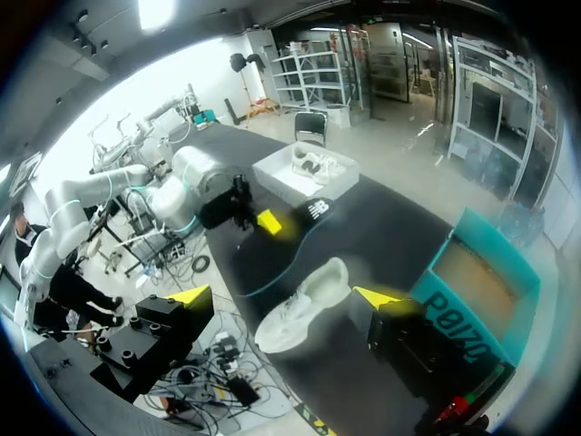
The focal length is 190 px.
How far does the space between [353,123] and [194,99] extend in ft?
9.15

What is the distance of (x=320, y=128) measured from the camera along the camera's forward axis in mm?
1398

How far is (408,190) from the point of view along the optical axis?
1.70m

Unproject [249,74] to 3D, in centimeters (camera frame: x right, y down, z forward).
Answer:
(-89.4, -371.2, 379.4)

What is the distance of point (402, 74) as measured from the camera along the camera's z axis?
322.5cm

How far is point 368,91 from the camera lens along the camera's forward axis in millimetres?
2870

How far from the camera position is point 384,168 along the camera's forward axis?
6.642 feet

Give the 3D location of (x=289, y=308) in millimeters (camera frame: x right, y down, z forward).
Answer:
(10, 188, 378)

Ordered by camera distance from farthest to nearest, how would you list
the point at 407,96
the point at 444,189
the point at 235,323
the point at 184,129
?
1. the point at 407,96
2. the point at 184,129
3. the point at 444,189
4. the point at 235,323

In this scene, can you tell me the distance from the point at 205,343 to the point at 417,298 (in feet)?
4.13

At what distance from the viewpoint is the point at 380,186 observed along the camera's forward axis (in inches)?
27.98

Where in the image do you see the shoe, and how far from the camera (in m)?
(304, 304), 0.351 m

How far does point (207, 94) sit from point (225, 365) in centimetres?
502.6

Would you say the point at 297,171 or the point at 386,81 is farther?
the point at 386,81

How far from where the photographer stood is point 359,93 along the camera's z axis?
2806 mm

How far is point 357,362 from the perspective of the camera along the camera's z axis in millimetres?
335

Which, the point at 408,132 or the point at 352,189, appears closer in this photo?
the point at 352,189

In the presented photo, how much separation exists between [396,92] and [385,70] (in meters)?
0.69
